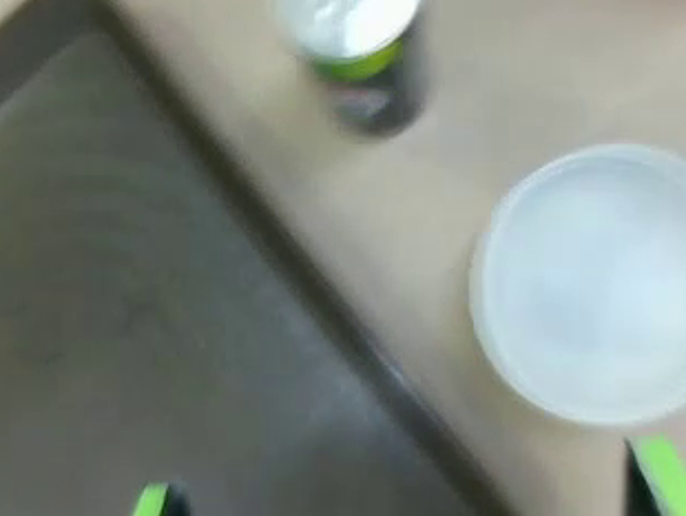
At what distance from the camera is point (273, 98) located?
36.5 centimetres

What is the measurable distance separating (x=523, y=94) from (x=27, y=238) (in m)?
0.24

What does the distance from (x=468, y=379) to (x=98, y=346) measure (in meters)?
0.17

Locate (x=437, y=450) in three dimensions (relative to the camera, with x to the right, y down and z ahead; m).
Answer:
(0.042, 0.086, 0.350)

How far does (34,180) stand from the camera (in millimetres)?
363

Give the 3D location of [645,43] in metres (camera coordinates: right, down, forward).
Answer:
(0.145, -0.101, 0.356)

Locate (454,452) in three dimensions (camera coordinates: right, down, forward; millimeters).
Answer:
(49, 87, 349)

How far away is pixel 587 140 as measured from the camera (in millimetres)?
357

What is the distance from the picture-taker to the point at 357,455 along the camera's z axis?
1.157 ft

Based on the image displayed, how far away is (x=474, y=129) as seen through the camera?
1.195 ft

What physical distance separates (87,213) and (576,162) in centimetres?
22.4

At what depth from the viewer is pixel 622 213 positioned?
34.5 cm

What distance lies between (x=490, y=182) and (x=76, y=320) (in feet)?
0.66

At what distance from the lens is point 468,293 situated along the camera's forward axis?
0.35 meters

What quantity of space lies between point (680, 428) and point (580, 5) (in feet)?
0.67

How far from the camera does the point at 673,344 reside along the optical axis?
0.34 metres

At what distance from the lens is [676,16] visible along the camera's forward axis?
354 mm

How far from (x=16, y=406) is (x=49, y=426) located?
0.75 inches
